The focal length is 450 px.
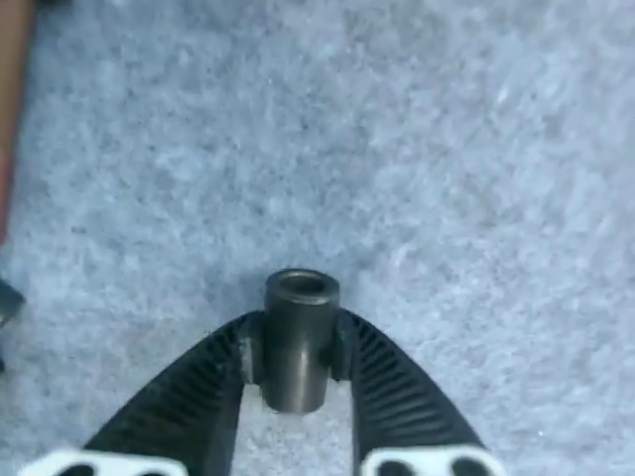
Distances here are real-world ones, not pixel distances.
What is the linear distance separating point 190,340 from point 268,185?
0.054 m

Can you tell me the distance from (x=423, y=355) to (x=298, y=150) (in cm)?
7.3

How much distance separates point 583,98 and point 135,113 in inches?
4.47

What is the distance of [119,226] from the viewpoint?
12.5cm

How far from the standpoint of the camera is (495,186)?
121mm

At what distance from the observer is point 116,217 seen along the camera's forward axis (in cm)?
12.4

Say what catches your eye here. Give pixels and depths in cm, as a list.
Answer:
- black sleeve (301,297): 10.6 cm

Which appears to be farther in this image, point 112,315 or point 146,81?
point 112,315

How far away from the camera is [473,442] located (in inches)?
3.19

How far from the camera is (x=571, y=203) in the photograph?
12.2cm

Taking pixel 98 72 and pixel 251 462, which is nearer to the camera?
pixel 98 72

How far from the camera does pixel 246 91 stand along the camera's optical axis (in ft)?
0.371

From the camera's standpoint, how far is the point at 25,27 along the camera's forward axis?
10.4cm

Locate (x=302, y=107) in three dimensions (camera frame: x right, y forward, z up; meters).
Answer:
(-0.006, 0.114, 0.033)

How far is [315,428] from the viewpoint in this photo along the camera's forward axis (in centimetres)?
14.6

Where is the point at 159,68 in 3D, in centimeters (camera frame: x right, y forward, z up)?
(-4.1, 11.1, 4.2)

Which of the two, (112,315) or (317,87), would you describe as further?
(112,315)
